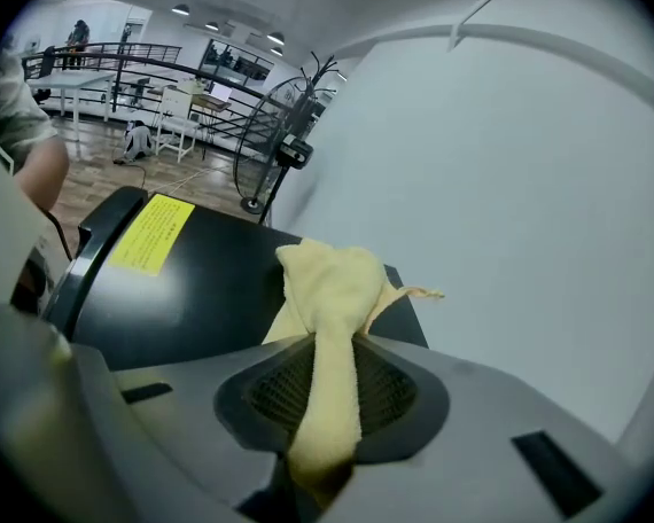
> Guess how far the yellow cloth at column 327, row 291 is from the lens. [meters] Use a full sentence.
The yellow cloth at column 327, row 291 has a depth from the camera of 0.116m.
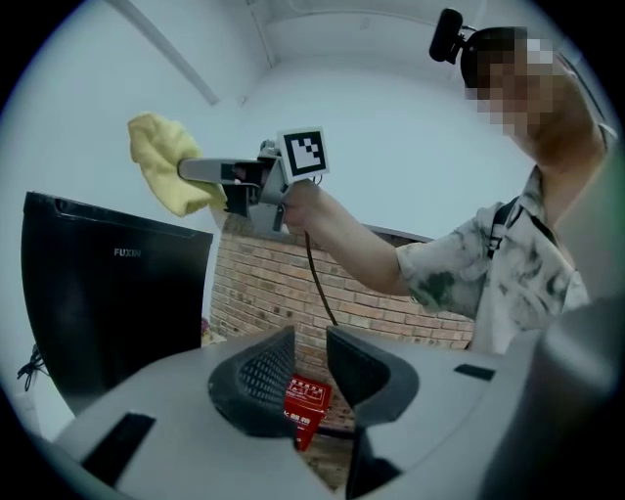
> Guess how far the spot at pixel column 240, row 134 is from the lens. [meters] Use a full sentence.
The spot at pixel column 240, row 134 has a depth from the camera of 0.809m.
